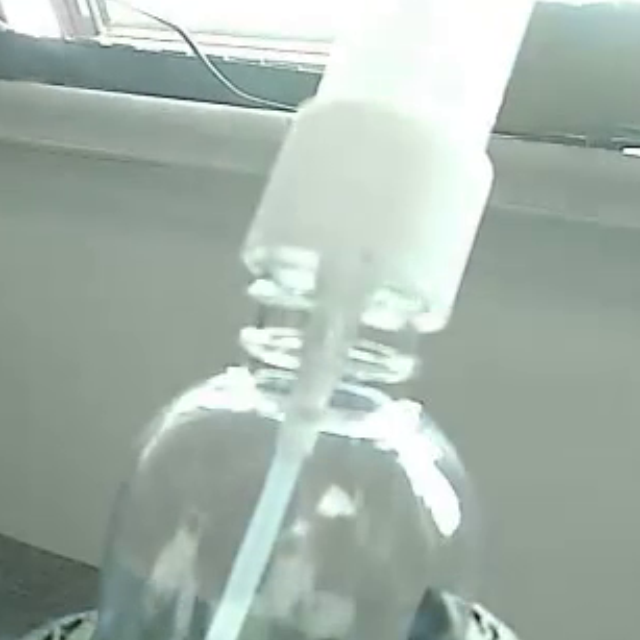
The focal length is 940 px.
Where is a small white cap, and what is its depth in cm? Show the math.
Pixel: (378, 190)
Opposite edges: (319, 91), (484, 150)
Size in pixels = √((484 - 319)² + (150 - 91)²) = 175 px
Physical size ≈ 1.8 cm
Distance from the camera = focal length · physical size / size in pixels = 940 · 1.8 / 175 = 9.7 cm
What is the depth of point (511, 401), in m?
0.457
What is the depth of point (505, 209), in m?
0.438
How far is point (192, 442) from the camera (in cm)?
10.6
